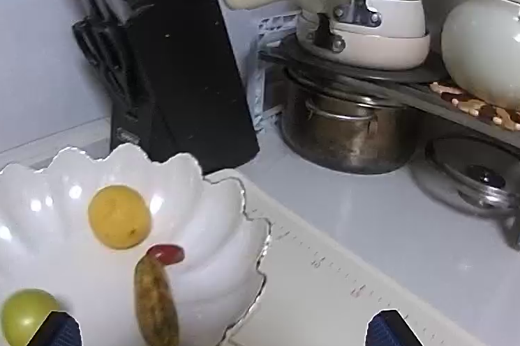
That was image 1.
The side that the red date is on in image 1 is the left.
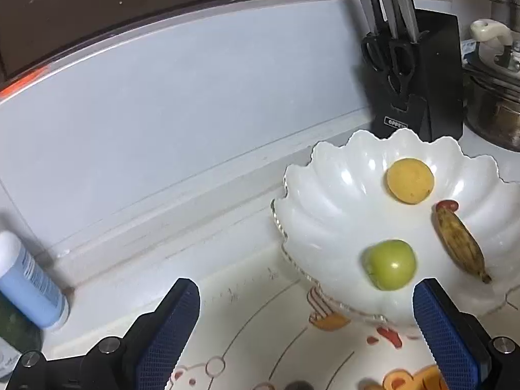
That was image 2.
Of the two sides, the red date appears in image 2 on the right.
